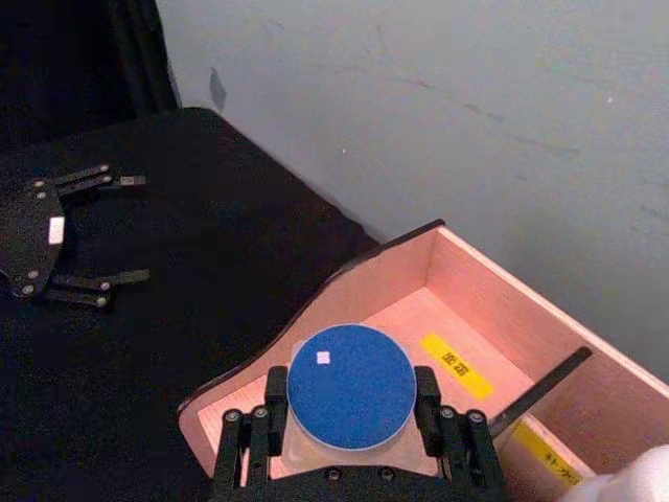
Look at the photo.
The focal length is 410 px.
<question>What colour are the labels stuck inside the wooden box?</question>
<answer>The labels are yellow.</answer>
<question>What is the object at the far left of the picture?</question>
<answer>It is a black robotic gripper with two jointed fingers.</answer>
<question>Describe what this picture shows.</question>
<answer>A black gripper holds a round object with a blue top over an open wooden box with yellow labels, with another gripper on a black surface to the left and a grey wall behind.</answer>
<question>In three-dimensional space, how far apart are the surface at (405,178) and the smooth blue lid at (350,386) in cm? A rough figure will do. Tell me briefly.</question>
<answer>Roughly 28 cm.</answer>
